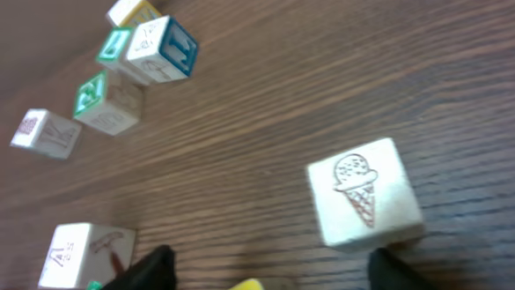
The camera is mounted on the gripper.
### Which side would I find the cream cube @ (368,211) on relative to my fingers, left or right?
Right

### What is the depth value of the cream cube @ (368,211)? Round it. Spell it out.
Nine centimetres

### Give the up/down error between the gripper's forward axis and the cream cube @ (368,211), measured in the wrist camera view. Round it. Spell it out.
Two centimetres up

